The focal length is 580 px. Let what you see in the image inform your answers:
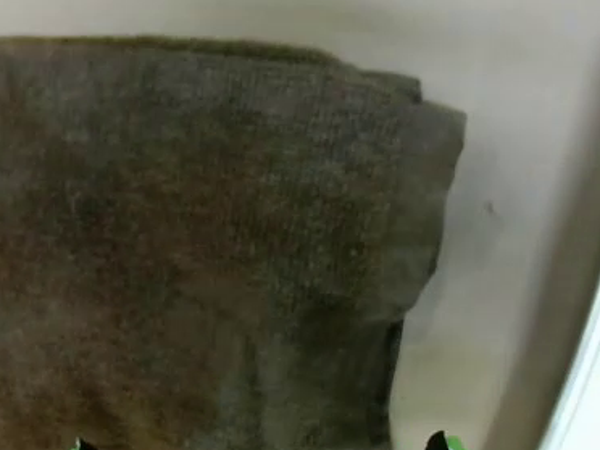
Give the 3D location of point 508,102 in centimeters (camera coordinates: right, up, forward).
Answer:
(5.9, 3.5, 15.7)

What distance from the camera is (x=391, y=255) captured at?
0.504 feet

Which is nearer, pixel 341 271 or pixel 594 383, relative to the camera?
pixel 341 271

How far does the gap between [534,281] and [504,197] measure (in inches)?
1.11

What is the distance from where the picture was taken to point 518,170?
161 millimetres

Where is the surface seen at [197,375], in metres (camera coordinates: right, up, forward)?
(-0.028, -0.042, 0.158)

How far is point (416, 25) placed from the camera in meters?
0.152

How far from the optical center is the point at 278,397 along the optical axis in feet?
0.518

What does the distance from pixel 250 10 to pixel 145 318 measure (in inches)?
3.48

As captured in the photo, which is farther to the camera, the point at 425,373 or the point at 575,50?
the point at 425,373

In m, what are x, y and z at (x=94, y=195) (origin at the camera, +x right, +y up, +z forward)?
(-0.055, 0.008, 0.151)

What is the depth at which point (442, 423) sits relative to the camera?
0.179 metres

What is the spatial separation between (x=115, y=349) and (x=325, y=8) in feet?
0.363

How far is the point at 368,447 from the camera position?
166 mm

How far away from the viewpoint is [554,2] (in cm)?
15.1

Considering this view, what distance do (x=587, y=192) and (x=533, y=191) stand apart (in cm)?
1.9

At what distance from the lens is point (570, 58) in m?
0.155

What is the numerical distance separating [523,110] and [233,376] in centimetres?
11.1

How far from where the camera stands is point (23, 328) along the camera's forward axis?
15.9cm

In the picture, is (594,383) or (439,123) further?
(594,383)

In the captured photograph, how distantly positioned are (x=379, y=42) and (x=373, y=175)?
0.037 meters
